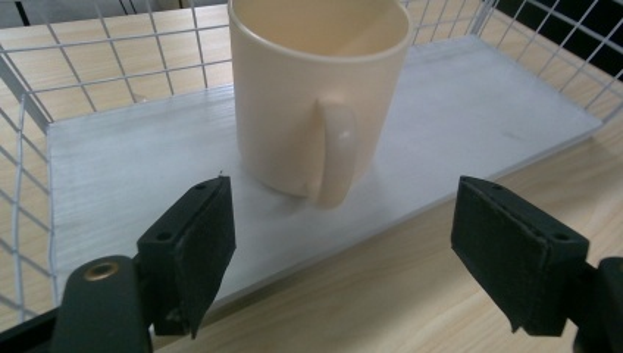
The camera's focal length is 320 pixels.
distance from camera to point 232,290 (centimetres) = 15.2
point 548,181 z-depth (centimetres) = 24.3
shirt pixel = No shirt visible.
